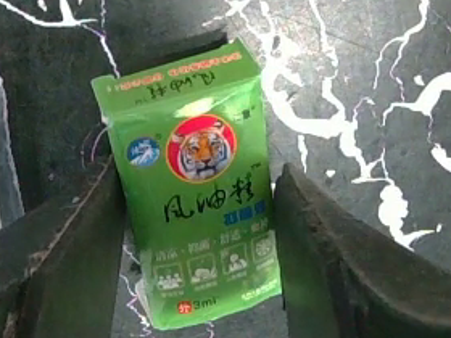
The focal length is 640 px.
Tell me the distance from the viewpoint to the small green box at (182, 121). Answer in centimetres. 12.8 cm.
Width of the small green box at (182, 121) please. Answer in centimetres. 3.0 cm.
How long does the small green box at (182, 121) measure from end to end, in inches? 2.4 in.
